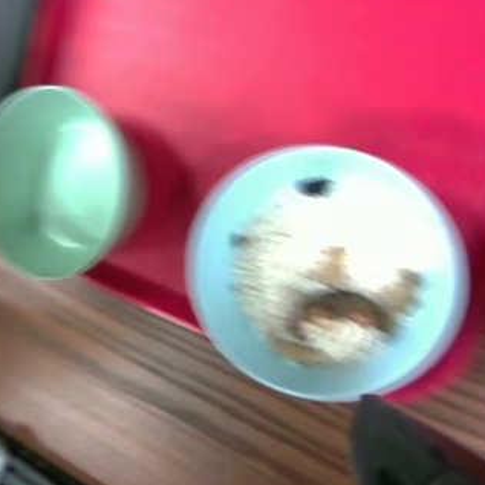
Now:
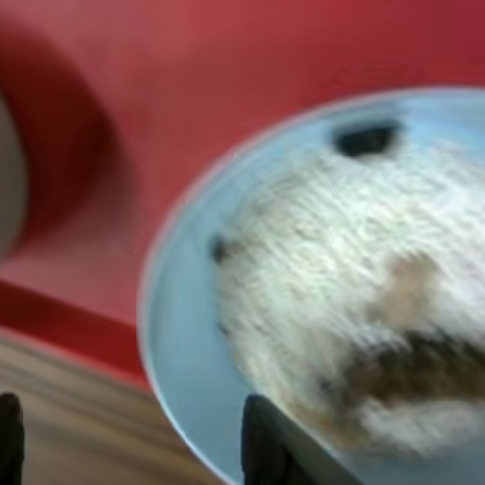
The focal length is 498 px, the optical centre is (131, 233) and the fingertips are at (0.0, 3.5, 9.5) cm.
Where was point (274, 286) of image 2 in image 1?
[264, 263]
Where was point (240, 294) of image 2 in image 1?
[245, 267]
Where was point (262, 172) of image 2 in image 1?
[262, 201]
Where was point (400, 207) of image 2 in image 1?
[331, 222]
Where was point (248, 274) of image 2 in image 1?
[250, 256]
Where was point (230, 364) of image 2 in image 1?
[236, 309]
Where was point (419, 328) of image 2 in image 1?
[339, 285]
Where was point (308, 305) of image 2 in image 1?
[280, 273]
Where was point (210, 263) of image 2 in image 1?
[230, 248]
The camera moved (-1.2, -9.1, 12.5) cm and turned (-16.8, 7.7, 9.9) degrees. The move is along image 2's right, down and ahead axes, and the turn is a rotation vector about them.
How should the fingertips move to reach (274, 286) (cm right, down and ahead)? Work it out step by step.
In image 1: (264, 263)
Lens distortion: small
Without the rotation = (264, 263) rotated by (16.8, -7.7, -9.9) degrees = (188, 98)
Shift in y = 98 - 286 = -188 px
Pixels from centre = 98 - 233 = -135 px
Depth = (focal length · move down - pixels from centre · move ahead) / shift = (498 · (-9.1) - (-135) · 12.5) / (-188) = (-4531.8 - (-1687.5)) / (-188) = -2844.3 / (-188) = 15.1 cm
Right of the camera = (x - centre x) · depth / focal length = (274 - 131) · 15.1 / 498 = 4.3 cm
Down from the camera = (y - centre y) · depth / focal length = (286 - 233) · 15.1 / 498 = 1.6 cm
From the fingertips = (right, down, depth) - fingertips = (4.3, 1.6, 15.1) - (0.0, 3.5, 9.5) = (4.3, -1.9, 5.6) cm
Between the fingers? no
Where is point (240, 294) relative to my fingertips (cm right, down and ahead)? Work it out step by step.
In image 1: (245, 267)
Lens distortion: small
Without the rotation = (245, 267) rotated by (16.8, -7.7, -9.9) degrees = (170, 106)
Shift in y = 106 - 294 = -188 px
Pixels from centre = 106 - 233 = -127 px
Depth = (focal length · move down - pixels from centre · move ahead) / shift = (498 · (-9.1) - (-127) · 12.5) / (-188) = (-4531.8 - (-1587.5)) / (-188) = -2944.3 / (-188) = 15.7 cm
Right of the camera = (x - centre x) · depth / focal length = (240 - 131) · 15.7 / 498 = 3.4 cm
Down from the camera = (y - centre y) · depth / focal length = (294 - 233) · 15.7 / 498 = 1.9 cm
From the fingertips = (right, down, depth) - fingertips = (3.4, 1.9, 15.7) - (0.0, 3.5, 9.5) = (3.4, -1.6, 6.2) cm
Between the fingers? no
